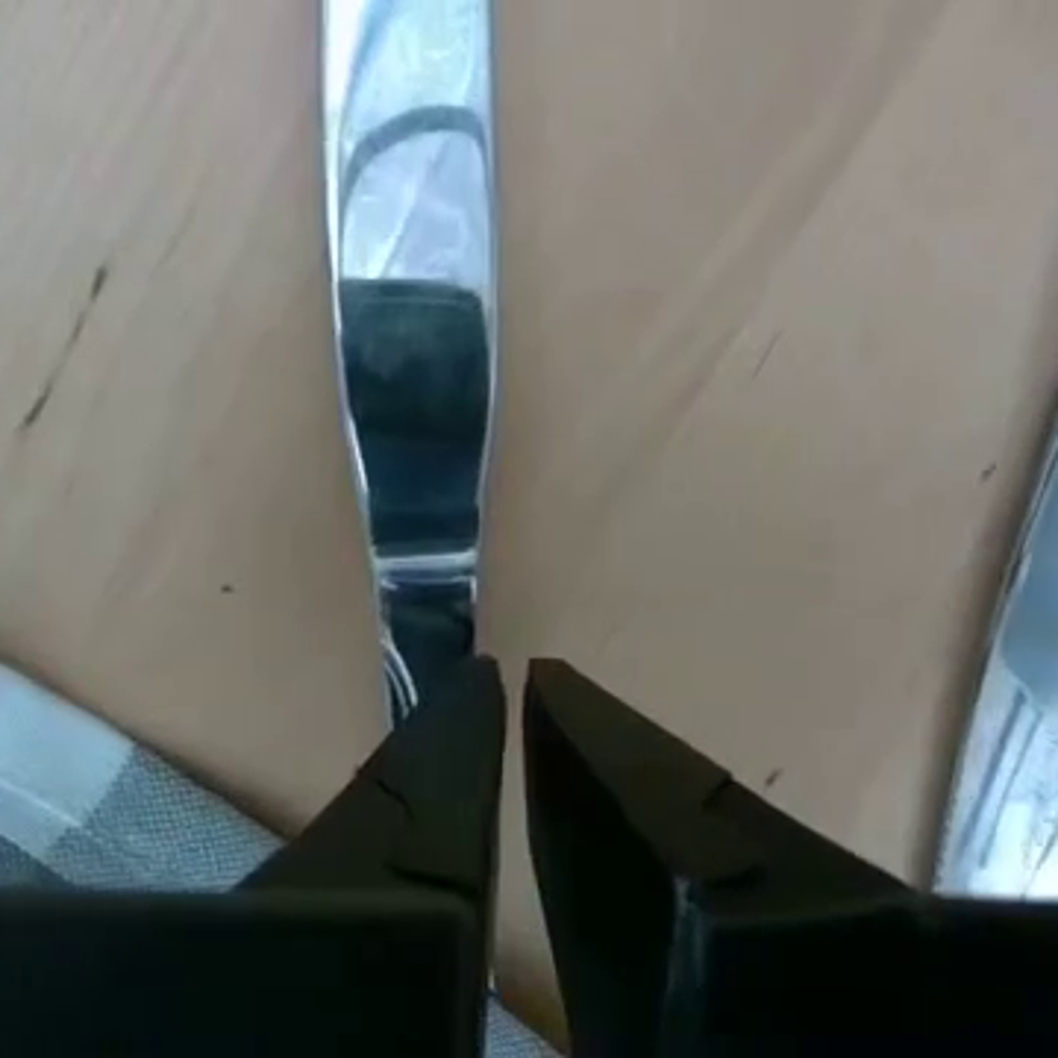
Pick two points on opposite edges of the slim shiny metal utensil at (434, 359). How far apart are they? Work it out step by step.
Real size ≈ 1.7 cm
Edges: (338, 362), (493, 358)
Size in the image = sqrt((493 - 338)^2 + (362 - 358)^2) = 155 px
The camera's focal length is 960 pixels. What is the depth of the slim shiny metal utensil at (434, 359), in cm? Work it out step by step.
Depth = focal length * real size / size in the image = 960 * 1.7 / 155 = 10.5 cm
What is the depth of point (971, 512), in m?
0.118
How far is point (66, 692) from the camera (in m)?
0.113
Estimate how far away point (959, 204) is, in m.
0.113
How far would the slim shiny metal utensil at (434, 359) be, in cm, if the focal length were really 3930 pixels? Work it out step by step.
Depth = focal length * real size / size in the image = 3930 * 1.7 / 155 = 43.1 cm
